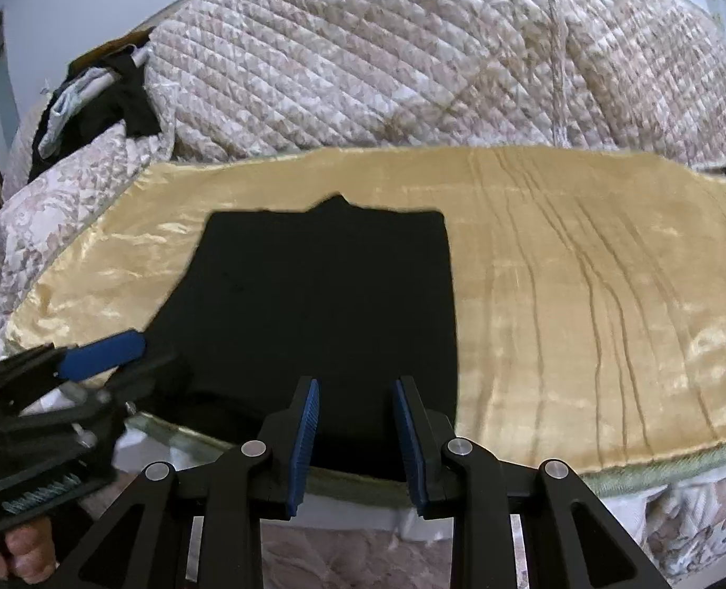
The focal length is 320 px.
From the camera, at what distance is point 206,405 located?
0.477 feet

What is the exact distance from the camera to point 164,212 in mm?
408

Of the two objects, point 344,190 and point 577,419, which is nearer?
point 577,419

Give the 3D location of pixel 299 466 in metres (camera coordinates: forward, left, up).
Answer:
(0.075, 0.016, -0.045)

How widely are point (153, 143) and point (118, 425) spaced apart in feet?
2.234

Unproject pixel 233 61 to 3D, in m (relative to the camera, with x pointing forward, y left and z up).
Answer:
(0.468, 0.243, 0.453)

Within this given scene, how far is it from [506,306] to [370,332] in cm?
8.4

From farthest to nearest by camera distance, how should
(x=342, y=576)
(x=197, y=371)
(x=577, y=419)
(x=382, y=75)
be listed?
(x=382, y=75) > (x=197, y=371) > (x=577, y=419) > (x=342, y=576)

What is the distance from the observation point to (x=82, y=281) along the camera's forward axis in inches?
11.71

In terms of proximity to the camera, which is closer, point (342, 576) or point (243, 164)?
point (342, 576)

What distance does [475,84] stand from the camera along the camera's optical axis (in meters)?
0.414

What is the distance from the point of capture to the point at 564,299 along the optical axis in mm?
175

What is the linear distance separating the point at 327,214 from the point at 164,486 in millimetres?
221

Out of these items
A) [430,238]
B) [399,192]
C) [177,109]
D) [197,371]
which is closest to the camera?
[197,371]

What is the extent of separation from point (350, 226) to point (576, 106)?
492 millimetres

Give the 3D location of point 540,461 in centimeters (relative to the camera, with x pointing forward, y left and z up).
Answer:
(10.9, -7.6, -7.0)

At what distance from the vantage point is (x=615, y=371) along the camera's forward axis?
0.429ft

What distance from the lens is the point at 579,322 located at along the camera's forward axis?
6.26 inches

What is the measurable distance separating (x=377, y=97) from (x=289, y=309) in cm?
44.3

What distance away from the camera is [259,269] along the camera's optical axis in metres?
0.205

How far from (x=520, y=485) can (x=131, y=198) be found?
63.0 cm

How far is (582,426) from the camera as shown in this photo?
11.5 cm

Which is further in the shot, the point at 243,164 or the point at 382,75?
the point at 243,164
